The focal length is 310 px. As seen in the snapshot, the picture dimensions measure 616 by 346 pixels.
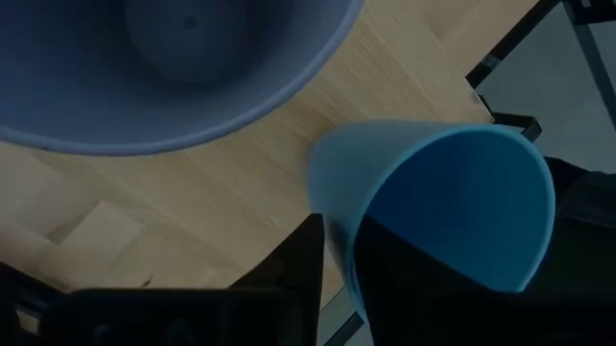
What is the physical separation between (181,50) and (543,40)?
6.302 feet

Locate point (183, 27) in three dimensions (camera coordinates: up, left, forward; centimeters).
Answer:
(7.4, 6.3, 15.4)

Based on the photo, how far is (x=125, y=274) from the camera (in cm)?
33.4

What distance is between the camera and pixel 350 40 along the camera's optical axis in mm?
178

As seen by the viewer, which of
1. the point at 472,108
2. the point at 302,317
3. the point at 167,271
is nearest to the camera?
the point at 302,317

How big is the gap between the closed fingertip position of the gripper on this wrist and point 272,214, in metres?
0.094

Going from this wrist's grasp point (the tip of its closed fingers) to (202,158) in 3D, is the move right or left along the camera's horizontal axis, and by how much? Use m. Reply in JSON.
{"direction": "left", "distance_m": 0.071}

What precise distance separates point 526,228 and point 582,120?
7.268ft

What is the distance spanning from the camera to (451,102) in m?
0.207

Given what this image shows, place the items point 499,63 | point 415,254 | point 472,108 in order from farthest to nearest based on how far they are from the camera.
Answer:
point 499,63
point 472,108
point 415,254

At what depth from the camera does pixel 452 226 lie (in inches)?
5.49

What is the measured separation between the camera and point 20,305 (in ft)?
0.950

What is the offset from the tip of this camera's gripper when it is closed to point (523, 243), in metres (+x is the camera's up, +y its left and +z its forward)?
(-0.005, -0.067, 0.002)

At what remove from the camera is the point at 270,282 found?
0.199ft

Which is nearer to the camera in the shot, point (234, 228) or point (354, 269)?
point (354, 269)

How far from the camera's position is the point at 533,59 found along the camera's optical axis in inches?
60.32

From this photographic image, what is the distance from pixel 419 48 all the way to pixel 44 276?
0.399m

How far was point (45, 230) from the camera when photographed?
0.299 m

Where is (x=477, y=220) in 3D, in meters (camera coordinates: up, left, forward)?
(-0.019, -0.070, 0.129)

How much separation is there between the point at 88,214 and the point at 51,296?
92 mm

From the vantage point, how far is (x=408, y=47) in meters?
0.188

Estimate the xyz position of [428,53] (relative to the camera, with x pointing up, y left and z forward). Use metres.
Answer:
(0.077, -0.074, 0.193)

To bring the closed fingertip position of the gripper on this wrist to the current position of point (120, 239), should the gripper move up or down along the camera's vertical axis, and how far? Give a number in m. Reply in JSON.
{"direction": "down", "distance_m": 0.047}

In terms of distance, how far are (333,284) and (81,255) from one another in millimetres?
267

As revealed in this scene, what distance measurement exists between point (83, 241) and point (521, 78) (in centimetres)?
186.8

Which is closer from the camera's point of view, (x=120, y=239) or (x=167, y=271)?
(x=120, y=239)
